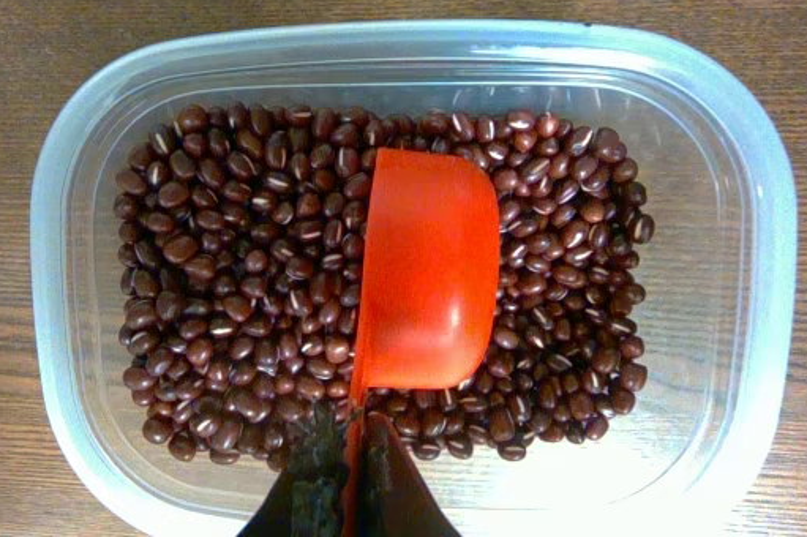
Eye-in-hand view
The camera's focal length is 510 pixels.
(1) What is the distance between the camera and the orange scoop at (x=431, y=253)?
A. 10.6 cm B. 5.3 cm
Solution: A
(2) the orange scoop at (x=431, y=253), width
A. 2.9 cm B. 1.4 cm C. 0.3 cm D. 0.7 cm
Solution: A
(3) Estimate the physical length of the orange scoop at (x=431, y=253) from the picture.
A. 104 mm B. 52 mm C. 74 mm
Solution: B
